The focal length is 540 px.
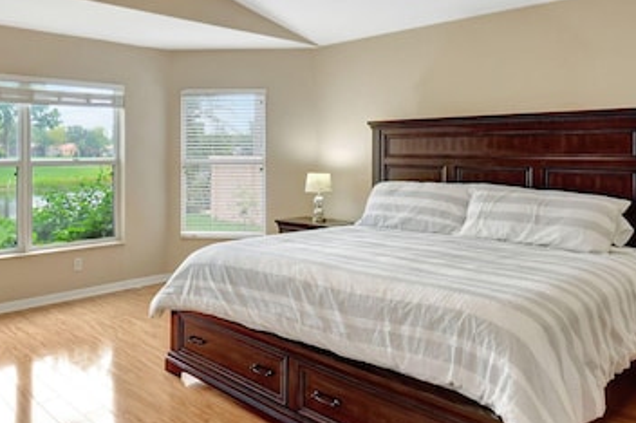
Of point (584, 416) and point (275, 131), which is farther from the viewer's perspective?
point (275, 131)

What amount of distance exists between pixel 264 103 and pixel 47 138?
6.91 feet

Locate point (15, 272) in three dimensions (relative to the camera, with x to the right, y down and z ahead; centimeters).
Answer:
(-258, 52, 434)

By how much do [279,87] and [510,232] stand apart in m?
2.64

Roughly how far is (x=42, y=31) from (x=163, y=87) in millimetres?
1323

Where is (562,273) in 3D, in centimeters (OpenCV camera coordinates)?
(111, 27, 280)

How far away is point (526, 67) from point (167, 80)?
10.7ft

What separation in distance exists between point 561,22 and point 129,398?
3.76 metres

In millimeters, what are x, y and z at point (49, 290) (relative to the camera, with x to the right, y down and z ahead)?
(-2386, 701, 4592)

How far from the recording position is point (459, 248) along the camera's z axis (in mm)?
3405

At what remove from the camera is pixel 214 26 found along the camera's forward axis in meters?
4.25

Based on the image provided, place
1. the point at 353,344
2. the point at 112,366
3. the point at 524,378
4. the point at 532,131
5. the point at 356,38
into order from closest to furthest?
the point at 524,378
the point at 353,344
the point at 112,366
the point at 532,131
the point at 356,38

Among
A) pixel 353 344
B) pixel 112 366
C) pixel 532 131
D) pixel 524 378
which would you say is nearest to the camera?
pixel 524 378

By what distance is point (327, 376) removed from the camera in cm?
260

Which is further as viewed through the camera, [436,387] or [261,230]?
[261,230]

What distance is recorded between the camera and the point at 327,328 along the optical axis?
2.55 m

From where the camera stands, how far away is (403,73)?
4.82 m

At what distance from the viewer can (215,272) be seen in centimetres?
304

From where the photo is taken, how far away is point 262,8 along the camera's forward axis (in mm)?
4488

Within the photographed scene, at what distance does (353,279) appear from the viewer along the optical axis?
2569mm

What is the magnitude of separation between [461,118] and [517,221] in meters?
1.08

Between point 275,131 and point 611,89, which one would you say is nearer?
point 611,89

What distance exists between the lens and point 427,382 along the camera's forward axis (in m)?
2.29
